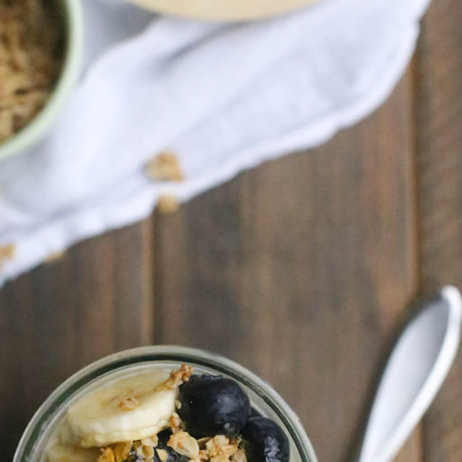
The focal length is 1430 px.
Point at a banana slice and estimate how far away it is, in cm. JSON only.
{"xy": [122, 410], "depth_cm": 33.6}
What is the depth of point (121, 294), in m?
0.421
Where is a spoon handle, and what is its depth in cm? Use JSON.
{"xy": [391, 419], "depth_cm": 41.7}
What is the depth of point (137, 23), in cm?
41.6
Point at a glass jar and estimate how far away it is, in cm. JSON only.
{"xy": [52, 426], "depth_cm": 37.0}
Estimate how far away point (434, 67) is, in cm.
42.6
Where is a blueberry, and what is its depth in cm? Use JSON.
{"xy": [213, 405], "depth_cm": 34.1}
